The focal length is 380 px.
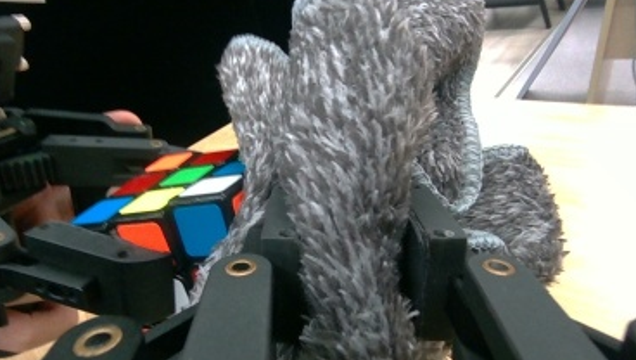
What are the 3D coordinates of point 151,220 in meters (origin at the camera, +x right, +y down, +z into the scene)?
(-0.046, 0.011, 0.104)

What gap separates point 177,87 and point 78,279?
3.479ft

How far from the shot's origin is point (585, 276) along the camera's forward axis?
241 millimetres

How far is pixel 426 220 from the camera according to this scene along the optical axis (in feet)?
0.25

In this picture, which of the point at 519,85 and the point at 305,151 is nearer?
the point at 305,151

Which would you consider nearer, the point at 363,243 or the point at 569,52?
the point at 363,243

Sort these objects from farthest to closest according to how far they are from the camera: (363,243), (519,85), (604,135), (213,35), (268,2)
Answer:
(519,85)
(268,2)
(213,35)
(604,135)
(363,243)

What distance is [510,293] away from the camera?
2.45 inches

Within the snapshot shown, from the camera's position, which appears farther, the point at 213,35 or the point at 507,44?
the point at 507,44

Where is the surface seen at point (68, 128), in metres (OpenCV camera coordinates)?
(-0.114, -0.023, 0.171)

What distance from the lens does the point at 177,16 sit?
1.04 m

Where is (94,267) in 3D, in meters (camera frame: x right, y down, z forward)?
(-0.059, 0.023, 0.098)

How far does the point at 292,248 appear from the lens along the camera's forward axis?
7.2 centimetres

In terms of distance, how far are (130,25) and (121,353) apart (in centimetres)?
106.2

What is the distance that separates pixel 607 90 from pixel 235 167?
164.9cm

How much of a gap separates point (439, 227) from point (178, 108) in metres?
1.10

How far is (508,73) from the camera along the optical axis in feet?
6.78

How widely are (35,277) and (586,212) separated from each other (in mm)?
339

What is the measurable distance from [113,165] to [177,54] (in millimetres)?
1006

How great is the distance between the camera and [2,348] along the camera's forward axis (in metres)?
0.16

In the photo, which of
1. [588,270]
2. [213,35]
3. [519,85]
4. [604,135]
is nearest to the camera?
[588,270]

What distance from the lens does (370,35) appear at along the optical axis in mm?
73

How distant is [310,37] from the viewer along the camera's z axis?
7.6 centimetres
